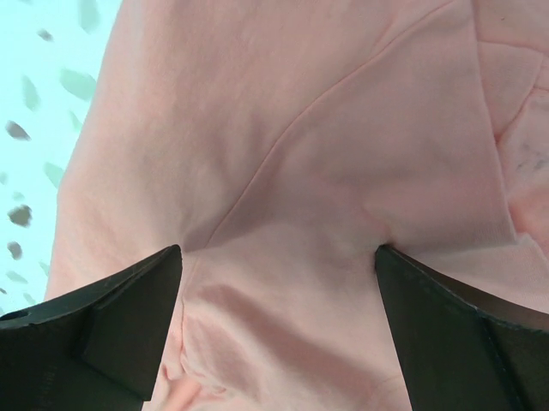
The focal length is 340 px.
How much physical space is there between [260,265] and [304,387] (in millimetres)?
72

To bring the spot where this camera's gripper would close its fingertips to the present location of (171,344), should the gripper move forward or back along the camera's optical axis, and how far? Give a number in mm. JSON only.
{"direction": "forward", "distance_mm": 36}

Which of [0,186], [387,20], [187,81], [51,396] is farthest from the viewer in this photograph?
[0,186]

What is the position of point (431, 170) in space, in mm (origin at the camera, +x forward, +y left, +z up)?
(123, -55, 15)

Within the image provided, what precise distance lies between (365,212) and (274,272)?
0.162ft

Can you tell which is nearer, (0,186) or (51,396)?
(51,396)

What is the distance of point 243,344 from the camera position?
170 mm

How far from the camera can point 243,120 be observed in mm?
130

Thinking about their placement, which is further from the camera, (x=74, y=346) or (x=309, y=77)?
(x=309, y=77)

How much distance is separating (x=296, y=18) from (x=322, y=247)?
0.09 metres

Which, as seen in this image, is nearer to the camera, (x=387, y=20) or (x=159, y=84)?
(x=387, y=20)

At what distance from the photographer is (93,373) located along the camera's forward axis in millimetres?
78

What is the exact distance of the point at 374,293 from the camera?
0.486ft

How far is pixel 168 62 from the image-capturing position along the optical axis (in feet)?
0.41

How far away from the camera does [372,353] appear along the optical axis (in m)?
0.16

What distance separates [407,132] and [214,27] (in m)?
0.08

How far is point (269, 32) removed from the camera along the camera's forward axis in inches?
4.56

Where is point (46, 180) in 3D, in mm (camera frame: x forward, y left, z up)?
(170, 119, 16)

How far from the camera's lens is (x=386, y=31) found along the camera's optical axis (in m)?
0.11

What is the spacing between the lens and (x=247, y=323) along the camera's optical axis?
0.17 m

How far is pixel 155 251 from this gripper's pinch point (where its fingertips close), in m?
0.06

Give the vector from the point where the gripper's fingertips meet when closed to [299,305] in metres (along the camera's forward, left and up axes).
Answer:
(0.008, -0.010, -0.026)

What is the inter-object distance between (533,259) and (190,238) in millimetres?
141

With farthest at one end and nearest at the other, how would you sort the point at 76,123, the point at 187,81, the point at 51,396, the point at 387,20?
the point at 76,123 > the point at 187,81 > the point at 387,20 > the point at 51,396

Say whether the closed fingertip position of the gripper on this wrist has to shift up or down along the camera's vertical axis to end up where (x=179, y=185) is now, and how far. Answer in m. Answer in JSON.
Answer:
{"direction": "up", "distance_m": 0.029}

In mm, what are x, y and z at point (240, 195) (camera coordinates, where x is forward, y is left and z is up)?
(143, 17, 6)

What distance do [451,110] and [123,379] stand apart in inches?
5.23
